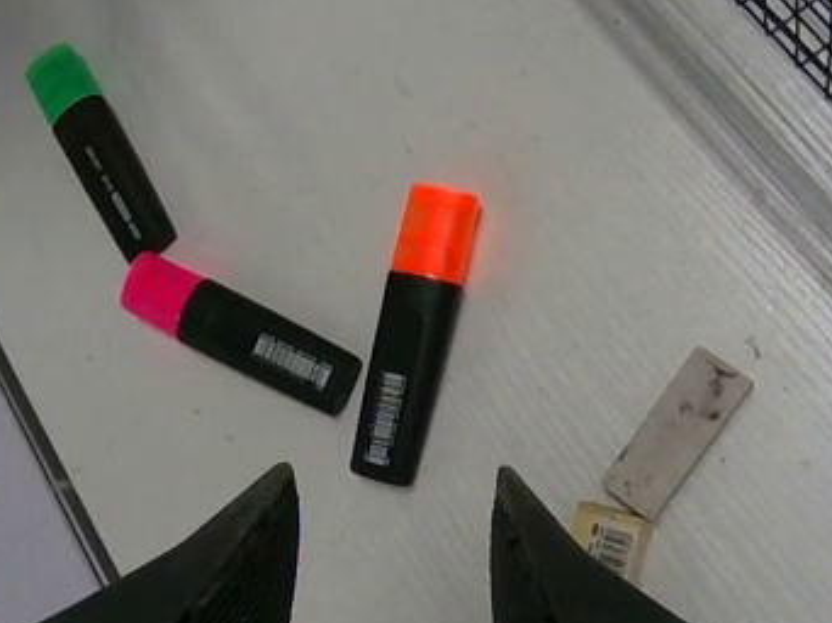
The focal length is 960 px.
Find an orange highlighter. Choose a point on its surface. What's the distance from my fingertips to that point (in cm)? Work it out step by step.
Where the fingertips would meet: pixel (393, 488), depth ≈ 14.9 cm
Orange highlighter: pixel (436, 244), depth ≈ 33.1 cm
Forward = object depth - fingertip depth = 33.1 - 14.9 = 18.2 cm
Right of the fingertips ≈ 0.7 cm
Down from the fingertips ≈ -6.4 cm
Straight-line distance = √(forward² + right² + down²) = √(18.2² + 0.7² + (-6.4)²) = 19.3 cm
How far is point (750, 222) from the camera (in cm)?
30.7
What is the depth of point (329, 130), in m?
0.37
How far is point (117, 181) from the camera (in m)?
0.39
